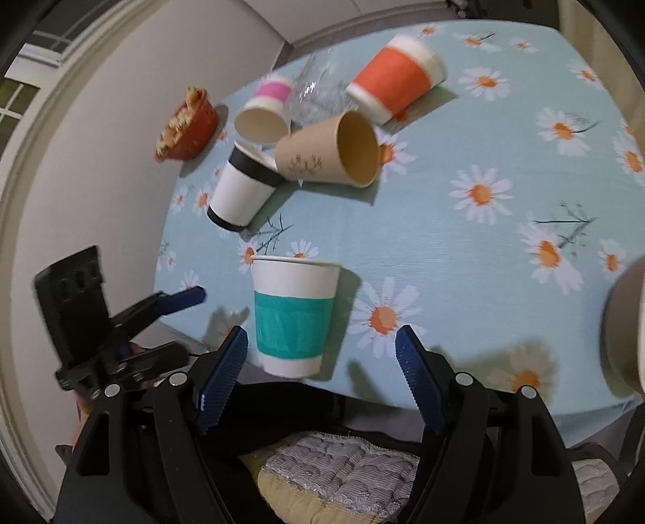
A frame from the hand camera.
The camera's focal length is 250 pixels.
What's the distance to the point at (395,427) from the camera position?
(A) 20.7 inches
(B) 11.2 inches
(A)
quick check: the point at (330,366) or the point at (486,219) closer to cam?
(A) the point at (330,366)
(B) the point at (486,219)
(B)
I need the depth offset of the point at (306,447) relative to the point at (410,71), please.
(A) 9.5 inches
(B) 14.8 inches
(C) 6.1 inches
(A)
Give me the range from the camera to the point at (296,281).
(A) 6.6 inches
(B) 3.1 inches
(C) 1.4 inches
(A)
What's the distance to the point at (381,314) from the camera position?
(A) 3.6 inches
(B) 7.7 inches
(B)
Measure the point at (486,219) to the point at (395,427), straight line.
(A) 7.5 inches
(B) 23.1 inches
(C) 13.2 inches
(B)
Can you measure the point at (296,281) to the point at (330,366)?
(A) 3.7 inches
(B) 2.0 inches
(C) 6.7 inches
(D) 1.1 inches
(A)
